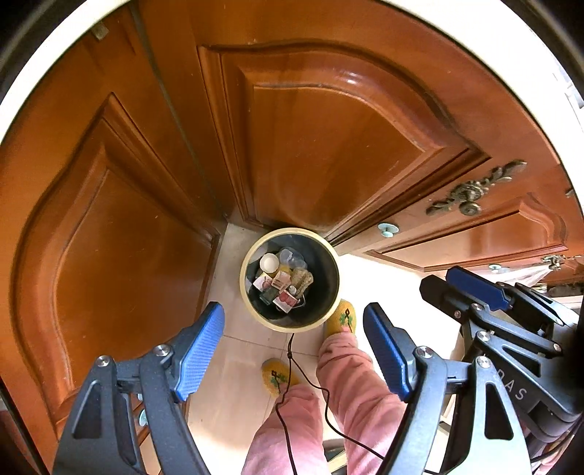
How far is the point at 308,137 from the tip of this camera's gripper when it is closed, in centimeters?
17.3

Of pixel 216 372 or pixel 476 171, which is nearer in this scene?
pixel 476 171

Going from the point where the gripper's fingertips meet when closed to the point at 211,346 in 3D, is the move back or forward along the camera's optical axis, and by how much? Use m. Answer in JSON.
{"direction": "back", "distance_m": 0.038}

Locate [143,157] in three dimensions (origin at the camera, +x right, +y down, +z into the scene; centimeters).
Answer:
(-15.1, -9.2, 18.1)

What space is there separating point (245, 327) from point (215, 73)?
687mm

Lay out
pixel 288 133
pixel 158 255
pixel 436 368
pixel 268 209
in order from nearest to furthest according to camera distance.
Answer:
pixel 436 368 < pixel 288 133 < pixel 158 255 < pixel 268 209

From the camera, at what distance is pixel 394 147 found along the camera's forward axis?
185 millimetres

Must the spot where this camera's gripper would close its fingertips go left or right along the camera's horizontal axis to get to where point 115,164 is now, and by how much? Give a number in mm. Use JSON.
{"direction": "left", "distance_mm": 153}

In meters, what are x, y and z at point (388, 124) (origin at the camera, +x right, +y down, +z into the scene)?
(0.084, -0.105, 0.158)

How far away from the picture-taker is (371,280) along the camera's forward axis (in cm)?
76.3

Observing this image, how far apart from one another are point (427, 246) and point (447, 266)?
0.195 metres

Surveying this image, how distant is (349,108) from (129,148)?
19.8cm

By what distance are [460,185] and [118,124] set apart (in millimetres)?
328

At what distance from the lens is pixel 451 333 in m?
0.795

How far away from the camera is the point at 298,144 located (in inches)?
9.13

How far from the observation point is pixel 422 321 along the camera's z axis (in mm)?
781

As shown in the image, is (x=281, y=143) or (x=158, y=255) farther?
(x=158, y=255)

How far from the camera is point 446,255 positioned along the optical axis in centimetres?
47.1

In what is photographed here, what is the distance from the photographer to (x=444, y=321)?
0.797 m

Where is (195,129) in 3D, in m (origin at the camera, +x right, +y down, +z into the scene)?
(-0.119, -0.148, 0.237)

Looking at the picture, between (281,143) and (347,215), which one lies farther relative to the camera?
(347,215)

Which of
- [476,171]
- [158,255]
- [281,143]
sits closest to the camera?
[476,171]

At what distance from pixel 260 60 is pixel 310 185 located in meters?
0.209

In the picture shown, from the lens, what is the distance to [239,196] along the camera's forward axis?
1.480ft

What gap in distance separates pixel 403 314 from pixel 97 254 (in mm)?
912

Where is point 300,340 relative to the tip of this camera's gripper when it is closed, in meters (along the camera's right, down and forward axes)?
(0.034, 0.276, 0.579)

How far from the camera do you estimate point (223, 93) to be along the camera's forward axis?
172 millimetres
